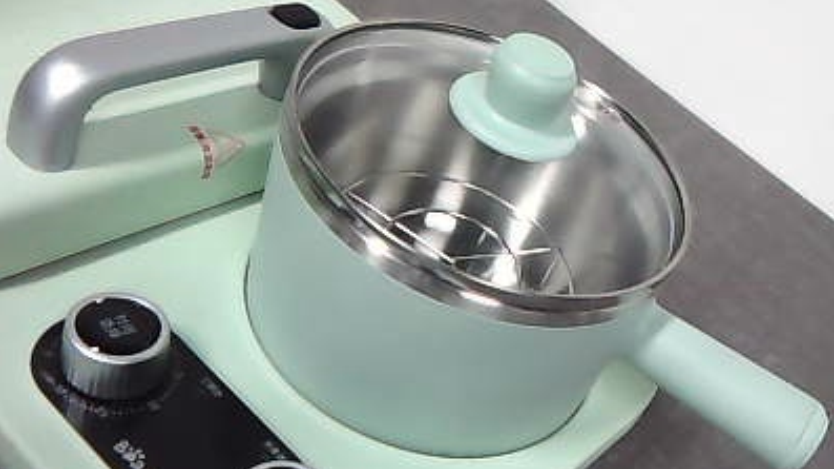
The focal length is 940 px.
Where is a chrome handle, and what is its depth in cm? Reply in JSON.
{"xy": [135, 72], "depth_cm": 33.6}
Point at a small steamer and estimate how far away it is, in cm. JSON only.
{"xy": [417, 322], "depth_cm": 31.4}
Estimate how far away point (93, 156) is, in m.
0.345
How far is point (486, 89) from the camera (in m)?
0.332
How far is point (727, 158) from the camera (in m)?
0.735
